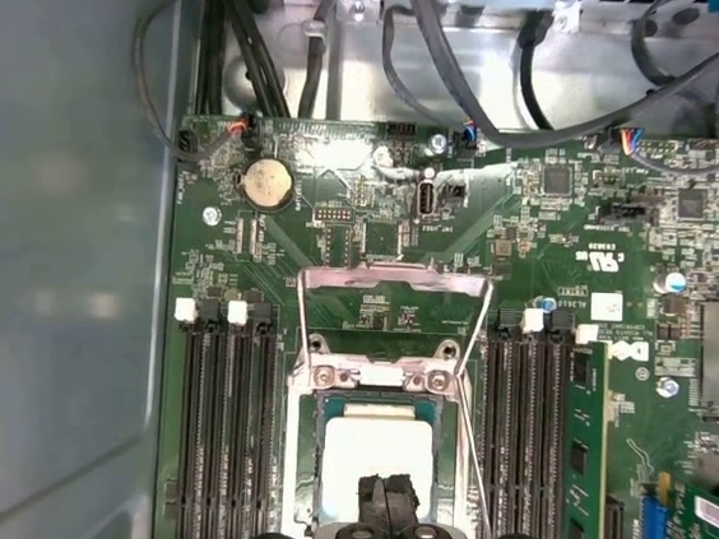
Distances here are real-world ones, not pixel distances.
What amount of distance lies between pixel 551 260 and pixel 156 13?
181mm

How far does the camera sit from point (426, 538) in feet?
0.35

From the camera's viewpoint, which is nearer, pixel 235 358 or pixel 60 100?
pixel 60 100

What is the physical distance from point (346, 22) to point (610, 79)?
125 millimetres

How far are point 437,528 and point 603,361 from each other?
101 millimetres

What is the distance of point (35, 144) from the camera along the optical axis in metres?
0.12

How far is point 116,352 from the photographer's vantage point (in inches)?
6.73

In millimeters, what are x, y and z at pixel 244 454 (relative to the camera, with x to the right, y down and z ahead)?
(-47, 76, 203)

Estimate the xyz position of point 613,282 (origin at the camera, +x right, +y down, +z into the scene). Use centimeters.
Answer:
(10.8, 0.5, 21.4)

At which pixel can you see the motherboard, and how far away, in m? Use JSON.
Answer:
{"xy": [367, 250], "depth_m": 0.214}

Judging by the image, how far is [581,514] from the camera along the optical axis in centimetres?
18.6

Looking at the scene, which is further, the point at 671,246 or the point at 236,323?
the point at 671,246

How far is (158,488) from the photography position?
20.2 centimetres

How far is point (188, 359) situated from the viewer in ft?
0.67

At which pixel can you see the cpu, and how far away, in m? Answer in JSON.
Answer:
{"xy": [375, 446], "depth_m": 0.198}

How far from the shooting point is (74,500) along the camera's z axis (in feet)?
0.48

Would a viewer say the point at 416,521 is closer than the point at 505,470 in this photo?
Yes

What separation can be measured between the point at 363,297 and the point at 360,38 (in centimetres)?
12.1

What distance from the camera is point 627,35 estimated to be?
0.788 ft
